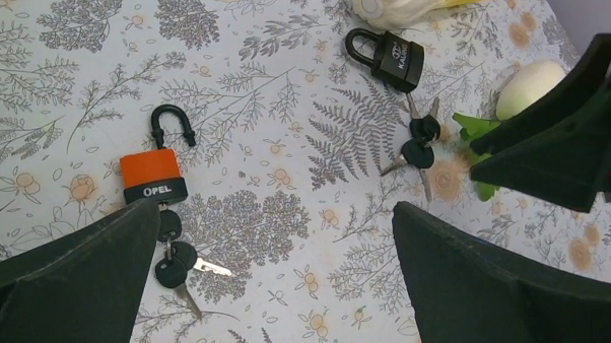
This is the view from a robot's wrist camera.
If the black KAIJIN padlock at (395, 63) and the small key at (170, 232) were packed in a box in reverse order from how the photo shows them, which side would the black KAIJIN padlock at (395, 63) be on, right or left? Left
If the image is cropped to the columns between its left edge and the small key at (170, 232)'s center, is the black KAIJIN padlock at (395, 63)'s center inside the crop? No
